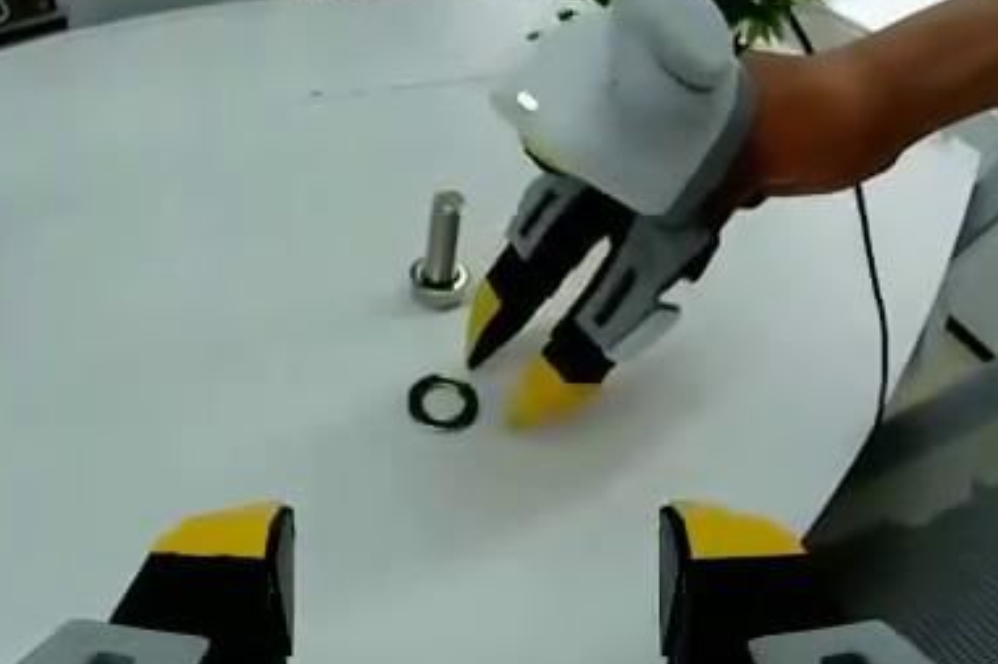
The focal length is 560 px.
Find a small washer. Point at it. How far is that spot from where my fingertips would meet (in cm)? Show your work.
Where the fingertips would meet: at (478, 530), depth ≈ 11.6 cm
Small washer: at (424, 387), depth ≈ 28.1 cm
Ahead = object depth - fingertip depth = 28.1 - 11.6 = 16.5 cm
Right of the fingertips ≈ -2.3 cm
Down from the fingertips ≈ 0.2 cm
Straight-line distance = √(ahead² + right² + down²) = √(16.5² + (-2.3)² + 0.2²) = 16.7 cm
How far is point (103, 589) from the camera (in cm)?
16.5
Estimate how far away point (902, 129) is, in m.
0.17
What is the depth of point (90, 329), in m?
0.28
